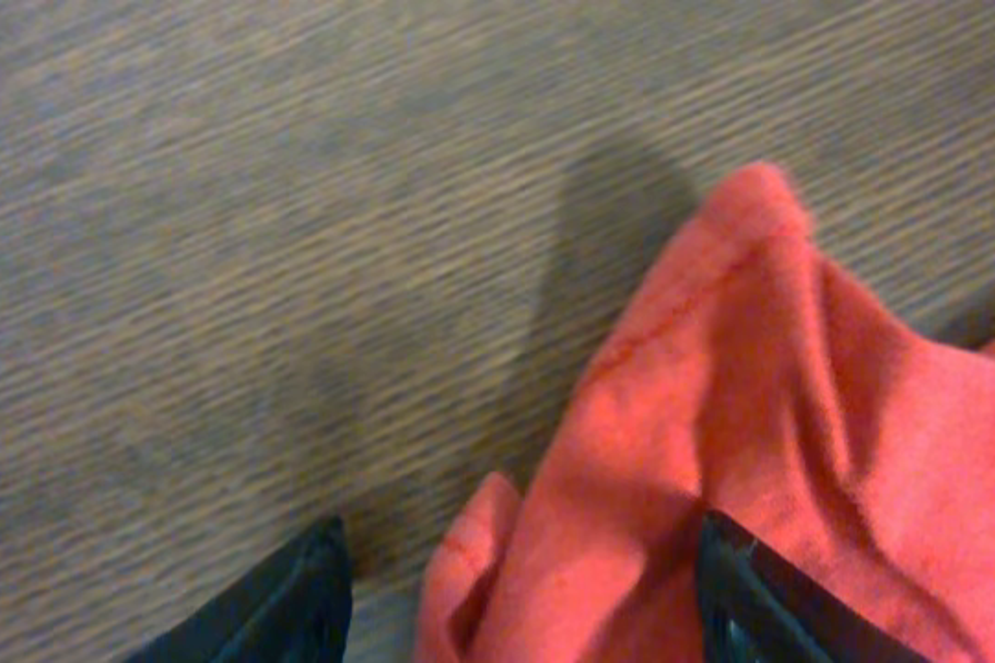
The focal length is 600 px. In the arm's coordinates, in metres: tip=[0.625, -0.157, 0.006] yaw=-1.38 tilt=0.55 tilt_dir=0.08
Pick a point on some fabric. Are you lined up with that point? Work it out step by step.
Fabric: at (903, 453)
Going straight down, the gripper lands at: (521, 544)
Offset right in the picture: about 0.063 m
Offset up in the picture: about 0.014 m
Picture right, in the arm's axes = (cos(yaw), sin(yaw)) = (cos(-1.38), sin(-1.38)) = (0.190, -0.982)
Picture up, in the arm's axes = (-sin(yaw), cos(yaw)) = (0.982, 0.190)
Move = offset right * picture right + offset up * picture up = 0.063 * (0.190, -0.982) + 0.014 * (0.982, 0.190) = (0.026, -0.059) m
Goal = tip + move = (0.625, -0.157) + (0.026, -0.059) = (0.651, -0.216) m
Distance to move = sqrt(0.026^2 + (-0.059)^2) = 0.064 m
Lined up (within 0.02 m)? 0.064 >= 0.02, so no
